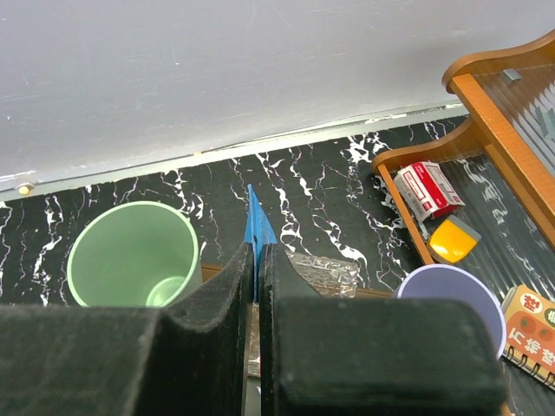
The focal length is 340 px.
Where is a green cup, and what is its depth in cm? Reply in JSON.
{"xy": [134, 255], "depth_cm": 28.8}
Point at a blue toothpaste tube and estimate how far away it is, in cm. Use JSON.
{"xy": [257, 224], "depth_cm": 14.0}
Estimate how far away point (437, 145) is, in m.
0.438
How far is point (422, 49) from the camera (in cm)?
46.9
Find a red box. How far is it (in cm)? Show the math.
Position in the image: (429, 191)
Endpoints: (411, 165), (442, 214)
Span in the image = √((442 − 411)² + (214 − 165)²) = 58 px
True span ≈ 7.2 cm
Depth = focal length × true span / span in the image = 340 × 7.2 / 58 = 42.2 cm
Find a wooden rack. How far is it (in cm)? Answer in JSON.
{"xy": [503, 130], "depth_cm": 29.9}
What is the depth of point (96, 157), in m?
0.449
